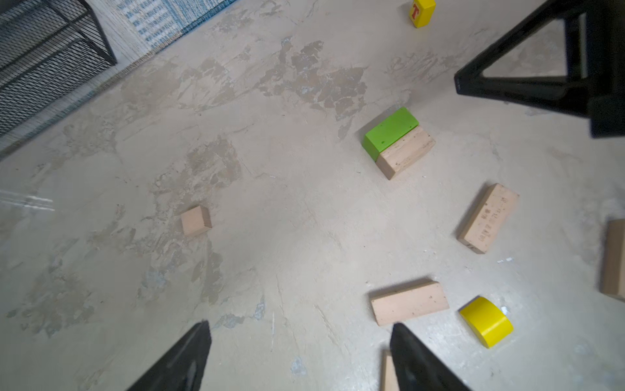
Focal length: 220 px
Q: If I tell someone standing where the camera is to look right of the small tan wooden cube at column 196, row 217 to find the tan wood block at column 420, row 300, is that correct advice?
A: yes
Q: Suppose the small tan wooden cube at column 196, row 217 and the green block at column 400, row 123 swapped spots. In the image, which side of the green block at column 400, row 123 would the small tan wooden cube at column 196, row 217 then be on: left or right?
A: right
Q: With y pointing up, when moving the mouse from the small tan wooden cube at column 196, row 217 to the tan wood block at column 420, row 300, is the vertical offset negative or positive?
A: negative
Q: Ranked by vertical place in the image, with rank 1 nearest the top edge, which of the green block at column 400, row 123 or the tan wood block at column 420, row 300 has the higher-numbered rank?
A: the tan wood block
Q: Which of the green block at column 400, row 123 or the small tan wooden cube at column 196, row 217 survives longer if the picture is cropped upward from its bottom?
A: the green block
